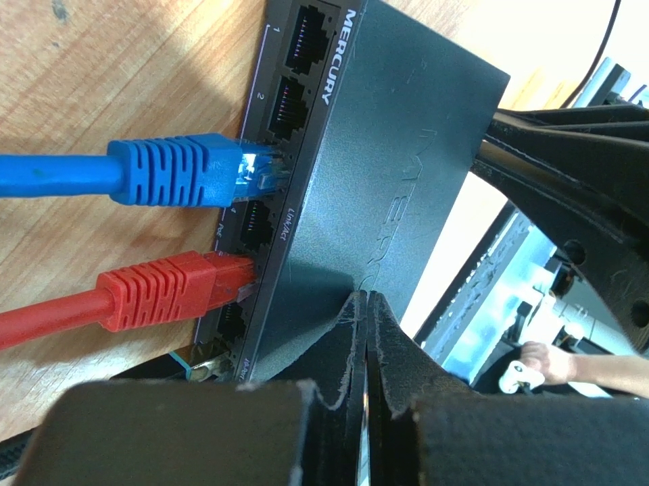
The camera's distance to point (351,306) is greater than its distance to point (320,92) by 0.027 metres.
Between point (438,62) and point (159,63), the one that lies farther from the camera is point (438,62).
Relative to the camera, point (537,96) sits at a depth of 0.277 metres.
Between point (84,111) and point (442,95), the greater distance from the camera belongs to point (442,95).
